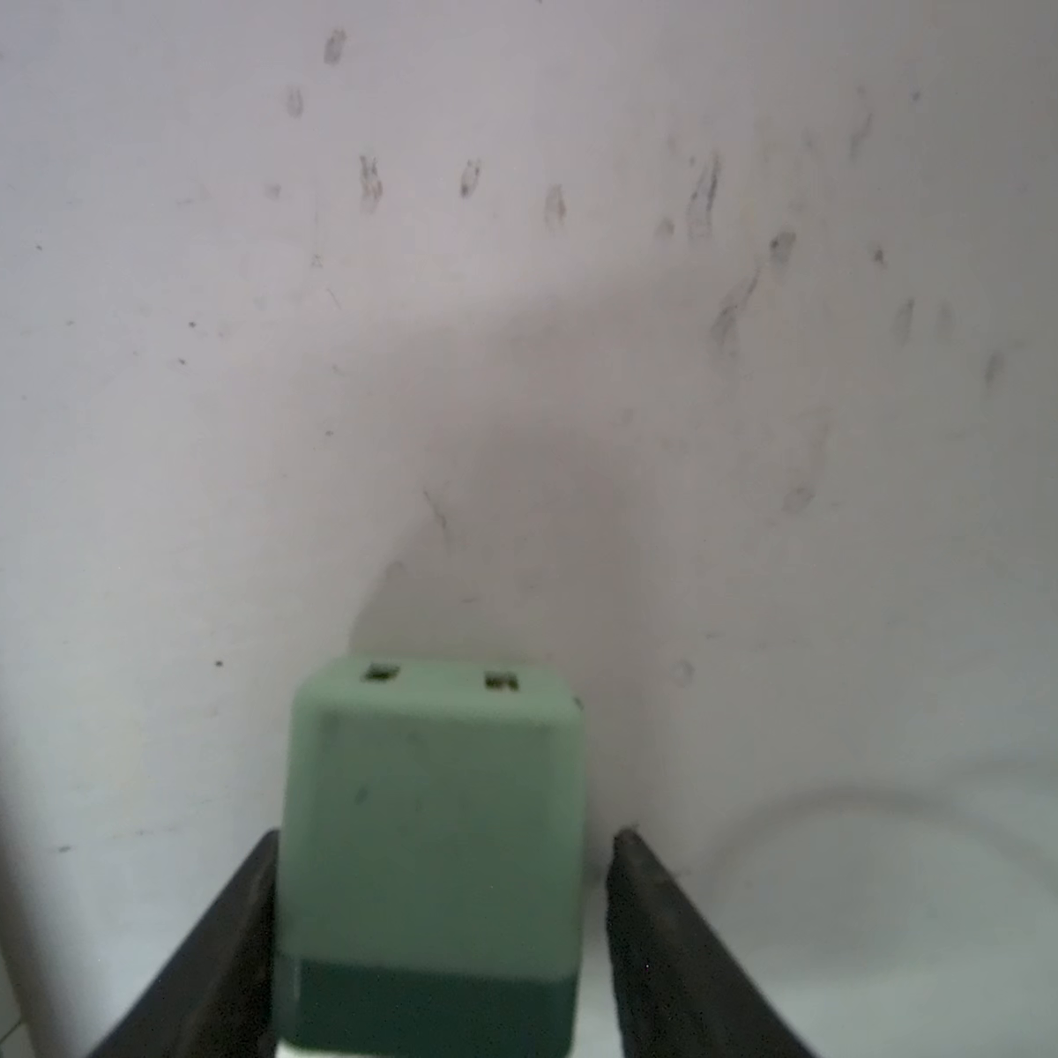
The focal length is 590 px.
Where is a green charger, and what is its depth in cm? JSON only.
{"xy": [458, 979], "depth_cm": 6.9}
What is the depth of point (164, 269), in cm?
10.7
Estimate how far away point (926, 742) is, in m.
0.10
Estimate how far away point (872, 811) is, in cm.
10.0
